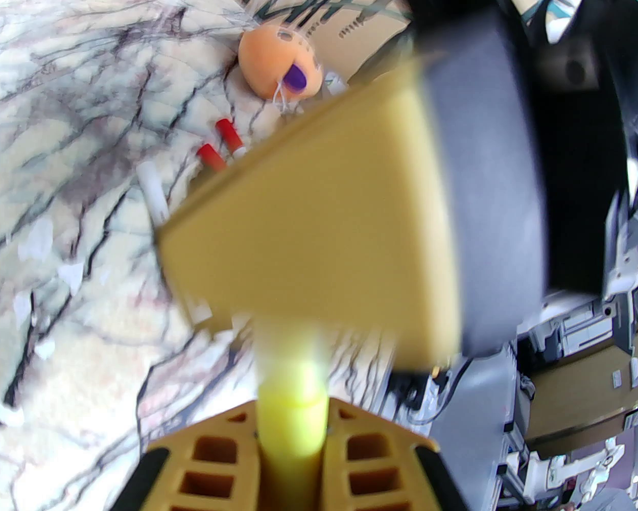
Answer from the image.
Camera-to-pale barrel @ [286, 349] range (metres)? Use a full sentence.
Along the camera's viewing axis, the pale barrel @ [286, 349] is 0.058 meters out.
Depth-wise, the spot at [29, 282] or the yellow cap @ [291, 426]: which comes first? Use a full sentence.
Of the spot at [29, 282] and the yellow cap @ [291, 426], the lower depth value goes to the yellow cap @ [291, 426].
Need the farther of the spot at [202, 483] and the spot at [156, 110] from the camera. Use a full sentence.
Comparing the spot at [156, 110] and the spot at [202, 483], the more distant object is the spot at [156, 110].
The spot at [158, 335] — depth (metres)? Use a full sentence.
The spot at [158, 335] appears at a camera distance of 0.217 meters.
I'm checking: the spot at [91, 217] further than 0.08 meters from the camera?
yes
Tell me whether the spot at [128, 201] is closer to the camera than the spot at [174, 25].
yes
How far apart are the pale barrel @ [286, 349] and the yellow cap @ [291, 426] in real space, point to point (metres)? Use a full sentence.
The distance separating the pale barrel @ [286, 349] and the yellow cap @ [291, 426] is roughly 0.017 meters.
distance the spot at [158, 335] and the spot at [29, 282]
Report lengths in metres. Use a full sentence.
Going straight from the spot at [158, 335] to the spot at [29, 282] covers 0.102 meters.
